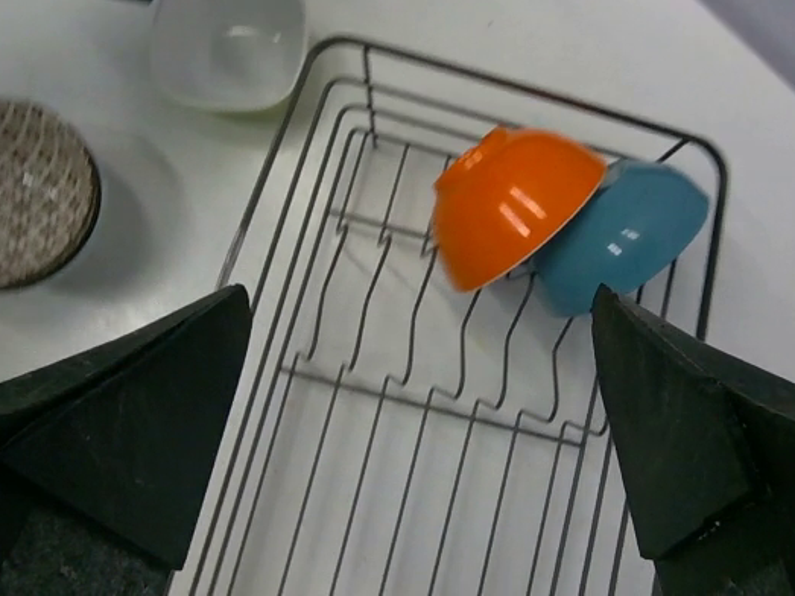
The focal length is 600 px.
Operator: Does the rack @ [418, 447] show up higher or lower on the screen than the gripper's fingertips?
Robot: Lower
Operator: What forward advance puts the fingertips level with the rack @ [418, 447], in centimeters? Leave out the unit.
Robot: 6.3
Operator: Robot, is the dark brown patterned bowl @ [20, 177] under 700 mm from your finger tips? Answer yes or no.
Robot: Yes
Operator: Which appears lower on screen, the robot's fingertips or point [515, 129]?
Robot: The robot's fingertips
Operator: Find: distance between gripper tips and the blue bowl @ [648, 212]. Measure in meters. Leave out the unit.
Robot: 0.201
